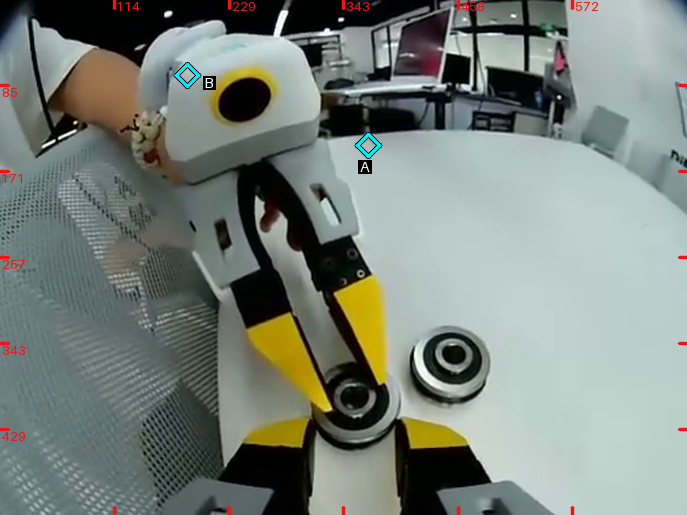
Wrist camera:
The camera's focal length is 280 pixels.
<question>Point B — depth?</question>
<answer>Approximately 85 millimeters.</answer>
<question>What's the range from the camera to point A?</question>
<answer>About 507 millimeters.</answer>
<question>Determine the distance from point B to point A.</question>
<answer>About 459 millimeters apart.</answer>
